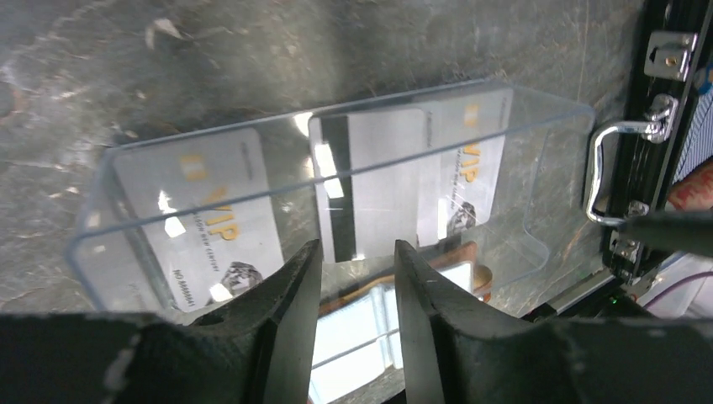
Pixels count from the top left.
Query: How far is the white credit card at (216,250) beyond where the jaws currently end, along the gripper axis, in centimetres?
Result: 1.3 cm
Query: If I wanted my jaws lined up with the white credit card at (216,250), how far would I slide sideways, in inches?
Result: Left: 2.7 in
